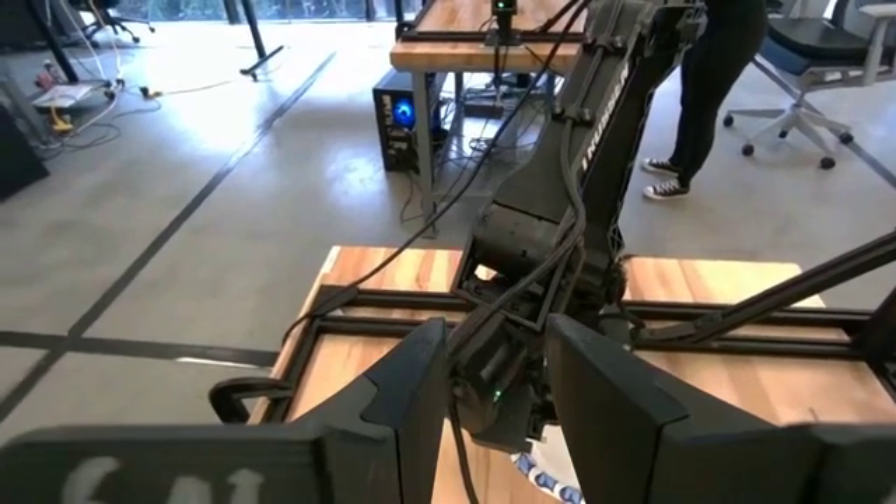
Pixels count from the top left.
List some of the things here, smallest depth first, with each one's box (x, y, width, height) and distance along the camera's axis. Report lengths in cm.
wooden desk: [273, 246, 623, 258]; 54.5 cm
office chair: [724, 0, 172, 169]; 217.0 cm
black computer tower: [372, 70, 75, 102]; 237.4 cm

